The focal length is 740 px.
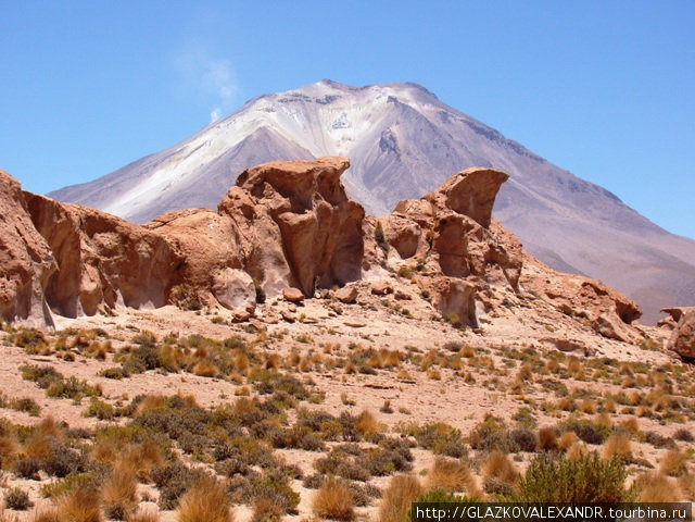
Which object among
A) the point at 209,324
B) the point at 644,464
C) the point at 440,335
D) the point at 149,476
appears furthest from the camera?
the point at 440,335

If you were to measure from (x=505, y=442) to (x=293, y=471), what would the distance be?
160 inches

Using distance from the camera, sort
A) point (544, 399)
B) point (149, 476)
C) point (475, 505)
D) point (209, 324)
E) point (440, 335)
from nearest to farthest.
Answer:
point (475, 505), point (149, 476), point (544, 399), point (209, 324), point (440, 335)

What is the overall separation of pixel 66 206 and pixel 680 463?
17416mm

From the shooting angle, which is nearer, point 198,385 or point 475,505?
point 475,505

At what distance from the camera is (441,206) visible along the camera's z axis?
1499 inches

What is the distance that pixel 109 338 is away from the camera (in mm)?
18375

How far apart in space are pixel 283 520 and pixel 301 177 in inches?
883

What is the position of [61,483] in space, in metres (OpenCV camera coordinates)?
(-3.04, 2.36, 7.88)

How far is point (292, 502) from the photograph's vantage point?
8031 mm

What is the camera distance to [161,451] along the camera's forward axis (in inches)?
367

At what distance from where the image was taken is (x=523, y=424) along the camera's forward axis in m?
14.1

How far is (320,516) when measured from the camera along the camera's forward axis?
25.9 ft

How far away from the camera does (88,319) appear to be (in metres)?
20.1

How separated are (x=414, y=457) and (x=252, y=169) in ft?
65.0

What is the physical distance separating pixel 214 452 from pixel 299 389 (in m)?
5.45

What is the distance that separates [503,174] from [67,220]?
83.4 feet

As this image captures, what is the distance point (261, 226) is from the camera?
2802 centimetres

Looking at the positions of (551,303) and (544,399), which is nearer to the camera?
(544,399)

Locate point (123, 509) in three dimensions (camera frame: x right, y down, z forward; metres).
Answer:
(-2.23, 2.47, 7.37)

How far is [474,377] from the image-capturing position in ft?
67.7

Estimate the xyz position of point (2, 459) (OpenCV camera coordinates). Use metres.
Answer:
(-3.97, 2.28, 8.54)
